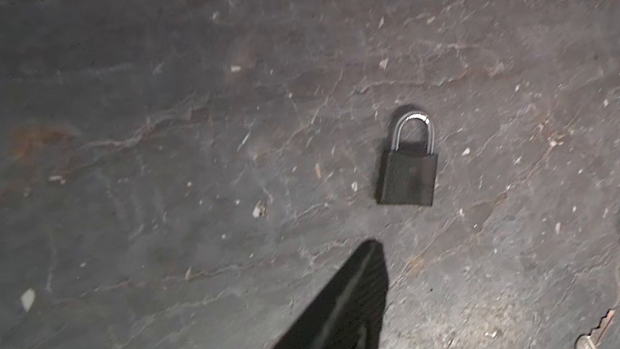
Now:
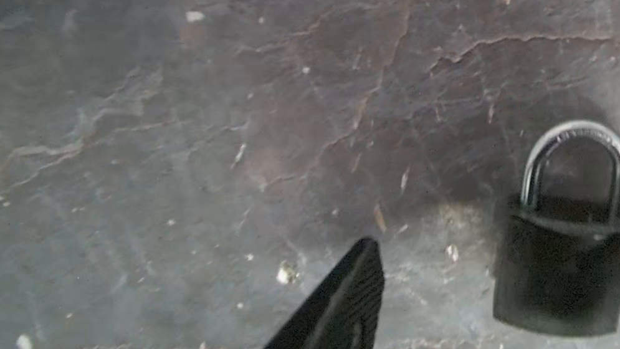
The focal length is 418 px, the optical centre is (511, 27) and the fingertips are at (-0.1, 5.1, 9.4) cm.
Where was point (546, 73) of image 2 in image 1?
[399, 97]
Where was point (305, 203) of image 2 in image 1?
[278, 165]
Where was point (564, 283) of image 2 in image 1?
[409, 178]
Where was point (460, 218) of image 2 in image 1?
[359, 167]
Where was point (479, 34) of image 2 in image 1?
[372, 80]
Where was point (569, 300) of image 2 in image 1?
[411, 186]
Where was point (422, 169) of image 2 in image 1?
[342, 143]
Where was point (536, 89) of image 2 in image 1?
[395, 104]
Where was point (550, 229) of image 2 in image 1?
[403, 154]
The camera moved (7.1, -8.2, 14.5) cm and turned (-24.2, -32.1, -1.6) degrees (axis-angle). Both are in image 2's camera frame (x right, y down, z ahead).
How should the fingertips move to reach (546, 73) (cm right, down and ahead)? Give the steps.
Same point in image 1: (399, 97)
Lens distortion: small
With the camera's turn undone = (399, 97) rotated by (24.2, 32.1, 1.6) degrees = (644, -88)
Parallax in y = -88 - 73 = -161 px
Pixels from centre = -88 - 27 = -115 px
Depth = (focal length × move down - pixels from centre × move ahead) / parallax = (418 × (-8.2) - (-115) × 14.5) / (-161) = (-3427.6 - (-1667.5)) / (-161) = -1760.1 / (-161) = 10.9 cm
Right of the camera = (x - centre x) × depth / focal length = (546 - 511) × 10.9 / 418 = 0.9 cm
Down from the camera = (y - centre y) × depth / focal length = (73 - 27) × 10.9 / 418 = 1.2 cm
Offset = (right, down, depth) - fingertips = (0.9, 1.2, 10.9) - (-0.1, 5.1, 9.4) = (1.0, -3.9, 1.5) cm
Would closing now pinch that exact spot? no
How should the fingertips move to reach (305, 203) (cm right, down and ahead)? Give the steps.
Same point in image 1: (278, 165)
Lens distortion: small
With the camera's turn undone = (278, 165) rotated by (24.2, 32.1, 1.6) degrees = (538, -29)
Parallax in x = 538 - 305 = 233 px
Pixels from centre = 538 - 511 = 27 px
Depth = (focal length × move right - pixels from centre × move ahead) / parallax = (418 × 7.1 - 27 × 14.5) / 233 = (2967.8 - 391.5) / 233 = 2576.3 / 233 = 11.1 cm
Right of the camera ≈ -5.5 cm
Down from the camera ≈ 4.4 cm
Offset = (right, down, depth) - fingertips = (-5.5, 4.4, 11.1) - (-0.1, 5.1, 9.4) = (-5.4, -0.7, 1.7) cm
Would closing now pinch that exact spot? no
